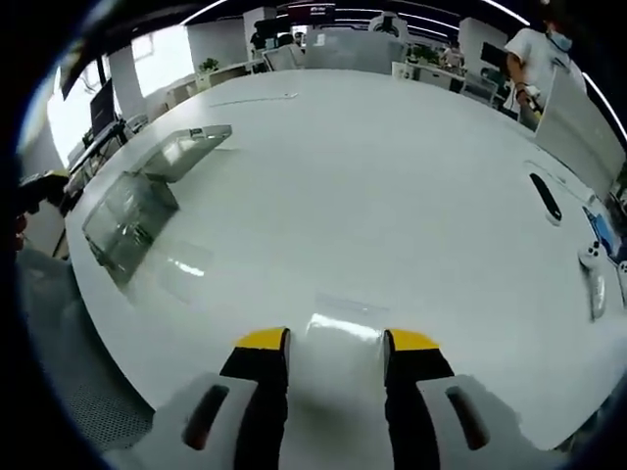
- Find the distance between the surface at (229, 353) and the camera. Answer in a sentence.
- Relative to the camera, the surface at (229, 353) sits at a depth of 11.2cm.
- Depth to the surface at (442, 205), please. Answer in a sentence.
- From the viewpoint of this photo, the surface at (442, 205) is 18.9cm away.
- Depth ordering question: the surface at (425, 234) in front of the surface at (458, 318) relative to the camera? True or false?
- False
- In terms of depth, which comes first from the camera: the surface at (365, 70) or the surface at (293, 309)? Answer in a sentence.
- In this photo, of the surface at (365, 70) and the surface at (293, 309), the one closer to the camera is the surface at (293, 309).
